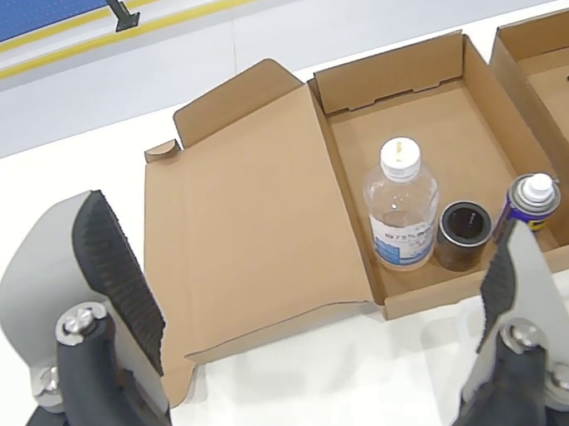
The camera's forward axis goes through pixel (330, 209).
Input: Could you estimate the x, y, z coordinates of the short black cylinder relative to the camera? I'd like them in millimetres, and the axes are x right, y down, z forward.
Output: (144, 21, 405)
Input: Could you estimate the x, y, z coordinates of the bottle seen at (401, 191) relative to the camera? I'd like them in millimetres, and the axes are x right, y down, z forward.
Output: (63, -15, 321)
